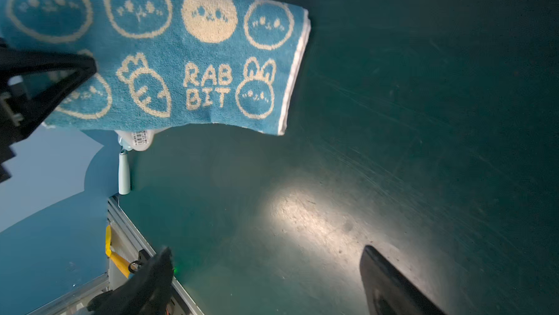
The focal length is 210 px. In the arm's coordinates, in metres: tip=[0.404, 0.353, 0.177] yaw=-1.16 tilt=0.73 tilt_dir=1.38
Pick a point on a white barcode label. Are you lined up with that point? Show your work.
White barcode label: pixel (140, 136)
Going straight down, the gripper lands at: (346, 182)
Gap right in the picture ≈ -0.217 m
Gap up in the picture ≈ 0.042 m
Picture right, in the arm's axes = (cos(yaw), sin(yaw)) = (cos(-1.16), sin(-1.16)) = (0.399, -0.917)
Picture up, in the arm's axes = (-sin(yaw), cos(yaw)) = (0.917, 0.399)
Move = gap right · picture right + gap up · picture up = -0.217 · (0.399, -0.917) + 0.042 · (0.917, 0.399) = (-0.048, 0.216) m
New position = tip + move = (0.404, 0.353) + (-0.048, 0.216) = (0.356, 0.569) m
Distance to move = √((-0.048)² + 0.216²) = 0.221 m
Lined up (within 0.02 m)? 0.221 ≥ 0.02, so no
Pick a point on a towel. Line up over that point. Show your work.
Towel: pixel (196, 53)
Going straight down, the gripper lands at: (346, 182)
Gap right in the picture ≈ -0.134 m
Gap up in the picture ≈ 0.126 m
Picture right, in the arm's axes = (cos(yaw), sin(yaw)) = (cos(-1.16), sin(-1.16)) = (0.399, -0.917)
Picture up, in the arm's axes = (-sin(yaw), cos(yaw)) = (0.917, 0.399)
Move = gap right · picture right + gap up · picture up = -0.134 · (0.399, -0.917) + 0.126 · (0.917, 0.399) = (0.062, 0.173) m
New position = tip + move = (0.404, 0.353) + (0.062, 0.173) = (0.466, 0.526) m
Distance to move = √(0.062² + 0.173²) = 0.184 m
Lined up to begin with (within 0.02 m)? 0.184 ≥ 0.02, so no
